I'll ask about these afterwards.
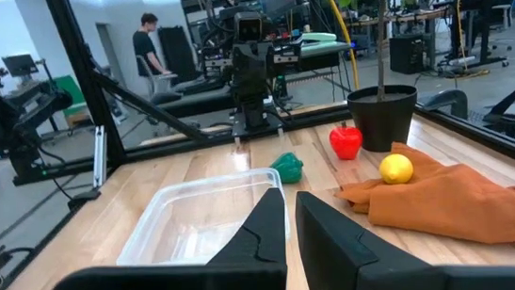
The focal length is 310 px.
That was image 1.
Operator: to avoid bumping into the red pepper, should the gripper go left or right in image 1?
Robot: Left
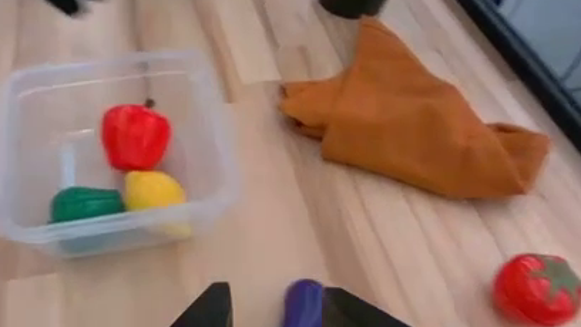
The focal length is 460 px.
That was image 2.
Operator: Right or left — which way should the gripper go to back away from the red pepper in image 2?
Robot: Right
